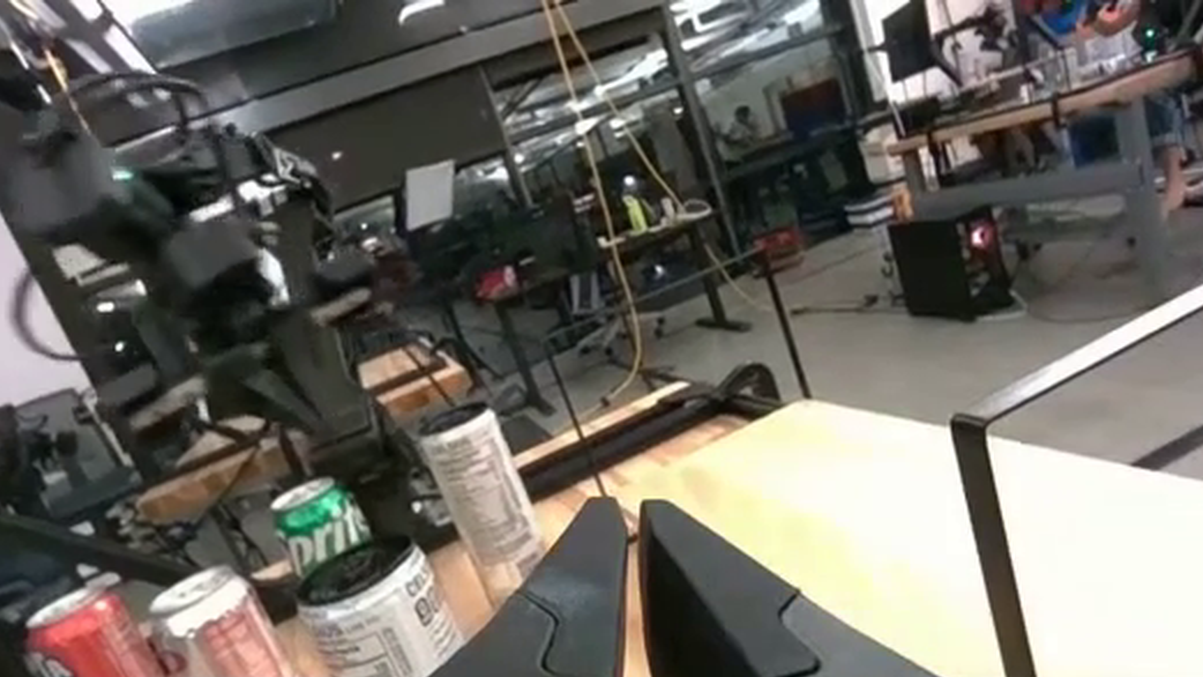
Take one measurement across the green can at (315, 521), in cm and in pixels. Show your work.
Actual span ≈ 6.8 cm
Edge pixels: (282, 540), (353, 501)
Span in pixels = √((353 - 282)² + (540 - 501)²) = 81 px
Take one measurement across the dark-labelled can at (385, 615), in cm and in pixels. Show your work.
Actual span ≈ 5.4 cm
Edge pixels: (319, 649), (439, 589)
Span in pixels = √((439 - 319)² + (649 - 589)²) = 134 px
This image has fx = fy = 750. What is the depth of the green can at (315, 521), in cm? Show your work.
Depth = focal length · actual span / span in pixels = 750 · 6.8 / 81 = 63.0 cm
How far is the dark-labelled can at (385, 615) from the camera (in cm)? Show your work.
Depth = focal length · actual span / span in pixels = 750 · 5.4 / 134 = 30.2 cm
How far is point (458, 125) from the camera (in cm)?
399.0
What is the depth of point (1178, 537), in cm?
30.4
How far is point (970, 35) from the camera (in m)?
3.19
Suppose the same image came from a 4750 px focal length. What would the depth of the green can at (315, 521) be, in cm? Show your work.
Depth = focal length · actual span / span in pixels = 4750 · 6.8 / 81 = 398.8 cm
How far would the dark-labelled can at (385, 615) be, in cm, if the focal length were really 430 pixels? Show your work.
Depth = focal length · actual span / span in pixels = 430 · 5.4 / 134 = 17.3 cm
